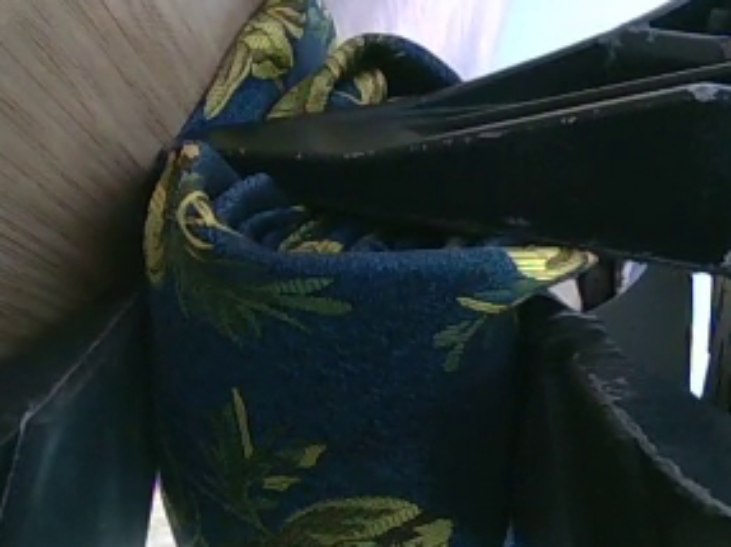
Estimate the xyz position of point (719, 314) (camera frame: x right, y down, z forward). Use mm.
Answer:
(50, 6, 142)

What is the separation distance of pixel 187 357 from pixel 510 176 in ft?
0.148

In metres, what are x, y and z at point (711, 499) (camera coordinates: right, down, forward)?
(0.025, 0.016, 0.074)

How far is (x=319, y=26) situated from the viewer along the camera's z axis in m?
0.170

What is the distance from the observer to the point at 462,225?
0.425ft

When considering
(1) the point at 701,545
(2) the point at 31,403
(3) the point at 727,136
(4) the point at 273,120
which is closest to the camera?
(1) the point at 701,545

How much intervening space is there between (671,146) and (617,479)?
0.043 m

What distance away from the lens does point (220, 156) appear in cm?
13.2

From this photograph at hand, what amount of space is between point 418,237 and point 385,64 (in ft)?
0.162

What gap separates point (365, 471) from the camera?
0.374ft

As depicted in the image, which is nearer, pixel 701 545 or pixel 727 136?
pixel 701 545

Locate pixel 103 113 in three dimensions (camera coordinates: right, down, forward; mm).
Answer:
(-31, -19, 117)

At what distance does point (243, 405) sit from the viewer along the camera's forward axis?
112 millimetres

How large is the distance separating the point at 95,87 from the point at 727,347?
3.49 inches

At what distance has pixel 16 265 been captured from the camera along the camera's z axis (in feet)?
0.356

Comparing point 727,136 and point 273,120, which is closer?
point 727,136

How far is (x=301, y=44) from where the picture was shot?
164 millimetres

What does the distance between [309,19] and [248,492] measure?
8.5 centimetres

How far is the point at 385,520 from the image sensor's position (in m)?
0.116

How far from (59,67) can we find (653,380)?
71 mm

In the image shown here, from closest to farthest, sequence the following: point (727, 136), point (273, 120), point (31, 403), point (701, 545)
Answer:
point (701, 545), point (31, 403), point (727, 136), point (273, 120)

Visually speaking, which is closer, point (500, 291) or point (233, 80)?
point (500, 291)

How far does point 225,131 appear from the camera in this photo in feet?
0.473
